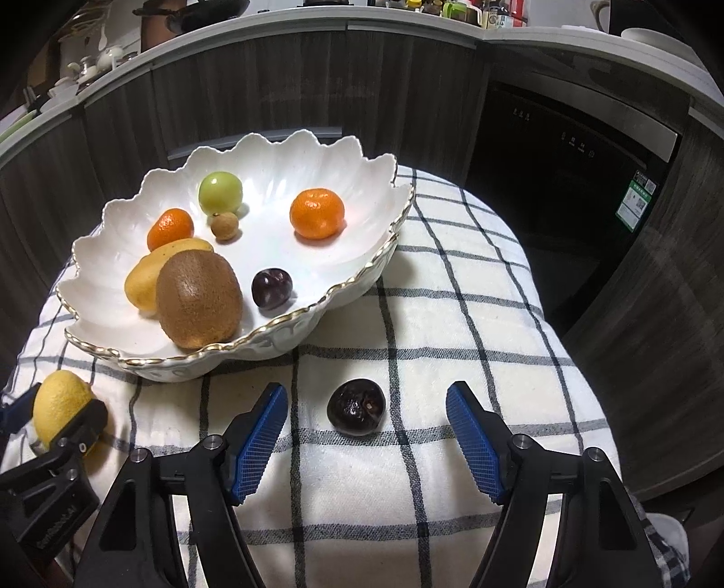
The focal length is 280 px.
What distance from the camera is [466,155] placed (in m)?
0.75

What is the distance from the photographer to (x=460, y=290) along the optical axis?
211 millimetres

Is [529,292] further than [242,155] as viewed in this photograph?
No

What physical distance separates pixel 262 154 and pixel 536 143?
0.53m

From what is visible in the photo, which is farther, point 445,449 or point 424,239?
point 424,239

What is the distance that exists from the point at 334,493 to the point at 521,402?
124mm

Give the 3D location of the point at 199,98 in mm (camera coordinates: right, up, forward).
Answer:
(-488, 625, 526)

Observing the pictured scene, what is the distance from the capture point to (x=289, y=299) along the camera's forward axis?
7.18 inches

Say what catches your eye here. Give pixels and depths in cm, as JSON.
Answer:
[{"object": "dark plum", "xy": [357, 407], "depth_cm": 12.8}]

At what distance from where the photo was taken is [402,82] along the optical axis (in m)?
0.57

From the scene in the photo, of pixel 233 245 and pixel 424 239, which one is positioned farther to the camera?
pixel 424 239

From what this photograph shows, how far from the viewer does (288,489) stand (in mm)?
116

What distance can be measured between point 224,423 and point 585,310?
1.698 feet

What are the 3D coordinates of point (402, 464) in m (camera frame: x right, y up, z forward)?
(0.019, -0.079, 0.129)

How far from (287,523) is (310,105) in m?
0.86

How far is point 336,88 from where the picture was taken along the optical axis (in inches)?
22.91

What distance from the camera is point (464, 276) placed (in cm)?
22.2

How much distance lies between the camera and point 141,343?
0.14m
